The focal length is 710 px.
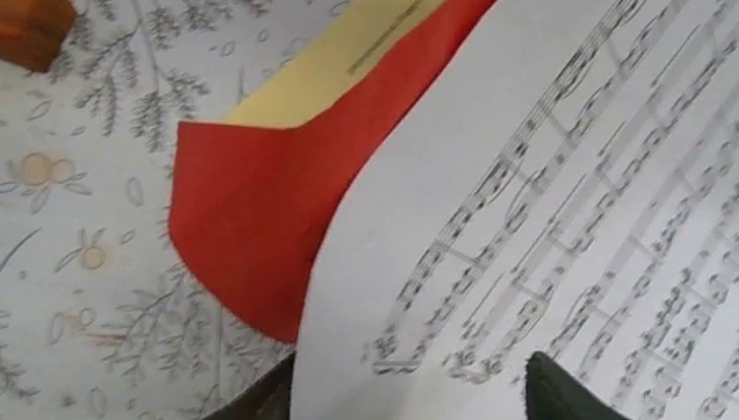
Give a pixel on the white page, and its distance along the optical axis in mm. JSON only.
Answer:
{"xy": [718, 197], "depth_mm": 269}

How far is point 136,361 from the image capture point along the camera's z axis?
262mm

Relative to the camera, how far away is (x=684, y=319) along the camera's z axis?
25.8 centimetres

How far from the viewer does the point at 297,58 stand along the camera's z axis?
0.30 meters

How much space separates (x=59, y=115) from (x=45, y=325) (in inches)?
3.26

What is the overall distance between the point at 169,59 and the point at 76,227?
7.6cm

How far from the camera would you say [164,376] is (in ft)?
0.85

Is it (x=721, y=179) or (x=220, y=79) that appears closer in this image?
(x=721, y=179)

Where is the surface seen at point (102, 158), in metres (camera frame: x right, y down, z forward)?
(-0.103, -0.019, 0.285)

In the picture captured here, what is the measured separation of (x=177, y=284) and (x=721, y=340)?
0.21 meters

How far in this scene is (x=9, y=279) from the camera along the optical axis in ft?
0.89

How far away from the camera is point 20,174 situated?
0.28m

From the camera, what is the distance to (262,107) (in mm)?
289

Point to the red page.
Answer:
(259,197)

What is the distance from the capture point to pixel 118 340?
0.868 feet

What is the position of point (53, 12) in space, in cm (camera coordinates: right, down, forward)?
(-12.0, -7.5, 28.7)
